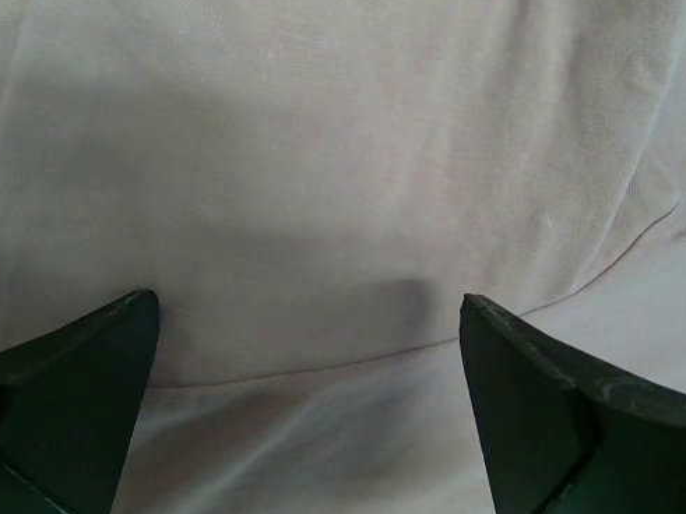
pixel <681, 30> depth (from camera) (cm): 17.9
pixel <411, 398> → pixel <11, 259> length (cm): 12.7
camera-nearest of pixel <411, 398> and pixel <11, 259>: pixel <11, 259>
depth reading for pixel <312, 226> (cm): 15.9
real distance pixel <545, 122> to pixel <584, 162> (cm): 2.1
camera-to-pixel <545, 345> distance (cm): 10.5
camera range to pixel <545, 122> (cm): 17.3
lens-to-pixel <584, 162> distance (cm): 18.2
